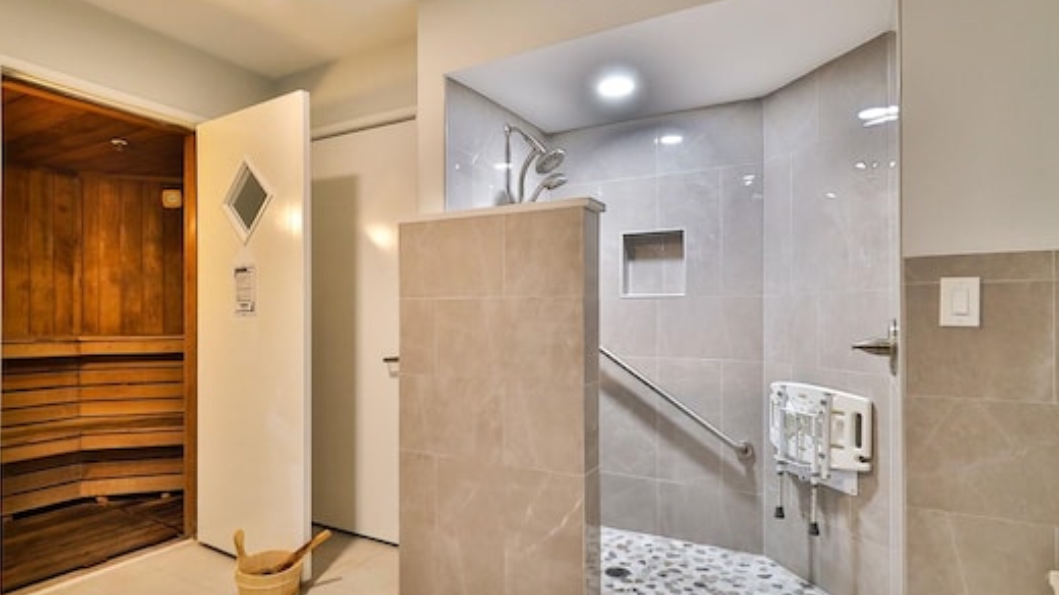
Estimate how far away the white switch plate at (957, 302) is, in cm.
139.1
